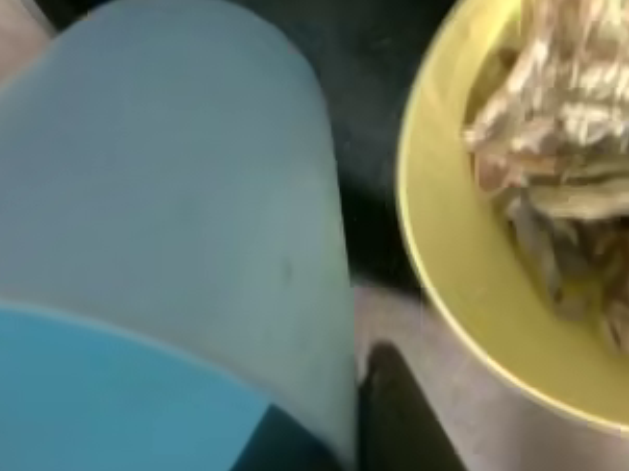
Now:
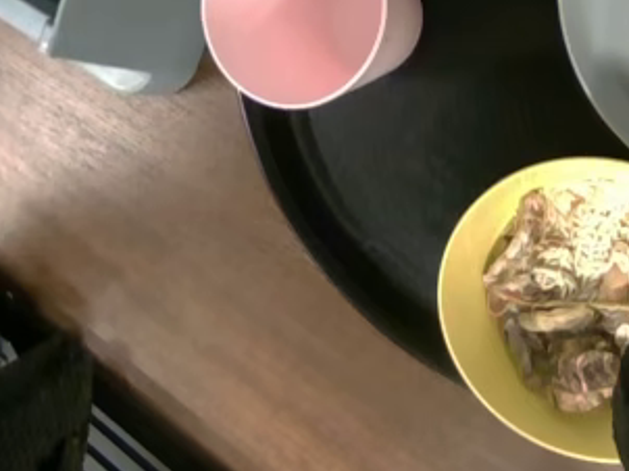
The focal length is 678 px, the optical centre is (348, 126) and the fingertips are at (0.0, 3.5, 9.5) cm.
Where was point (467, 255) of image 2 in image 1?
[442, 101]
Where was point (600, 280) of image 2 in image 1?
out of view
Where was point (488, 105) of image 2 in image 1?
out of view
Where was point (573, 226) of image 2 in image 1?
out of view
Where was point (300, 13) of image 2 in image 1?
out of view
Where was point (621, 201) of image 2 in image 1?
out of view
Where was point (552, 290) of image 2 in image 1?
[599, 144]
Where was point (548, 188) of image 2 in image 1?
out of view
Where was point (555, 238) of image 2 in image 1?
[603, 45]
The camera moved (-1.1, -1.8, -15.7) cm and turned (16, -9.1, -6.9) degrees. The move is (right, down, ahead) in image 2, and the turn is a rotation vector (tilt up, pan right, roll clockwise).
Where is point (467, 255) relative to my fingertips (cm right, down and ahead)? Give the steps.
In image 1: (442, 101)
Lens distortion: small
Corrected for the turn = (442, 101) rotated by (-16, 9.1, 6.9) degrees = (551, 316)
Disparity in x = 551 - 467 = 84 px
Pixels from centre = 551 - 348 = 203 px
Depth = (focal length · move right - pixels from centre · move ahead) / disparity = (678 · (-1.1) - 203 · (-15.7)) / 84 = (-745.8 - (-3187.1)) / 84 = 2441.3 / 84 = 29.1 cm
Right of the camera = (x - centre x) · depth / focal length = (467 - 348) · 29.1 / 678 = 5.1 cm
Down from the camera = (y - centre y) · depth / focal length = (255 - 126) · 29.1 / 678 = 5.5 cm
From the fingertips = (right, down, depth) - fingertips = (5.1, 5.5, 29.1) - (0.0, 3.5, 9.5) = (5.1, 2.0, 19.6) cm
Between the fingers? no
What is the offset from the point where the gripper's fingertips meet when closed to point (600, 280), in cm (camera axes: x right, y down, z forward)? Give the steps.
In image 1: out of view, so can't triangulate
Depth ≈ 28.6 cm
Right of the camera = (x - centre x) · depth / focal length = (600 - 348) · 28.6 / 678 = 10.6 cm
Down from the camera = (y - centre y) · depth / focal length = (280 - 126) · 28.6 / 678 = 6.5 cm
From the fingertips = (right, down, depth) - fingertips = (10.6, 6.5, 28.6) - (0.0, 3.5, 9.5) = (10.6, 3.0, 19.1) cm
Between the fingers? no
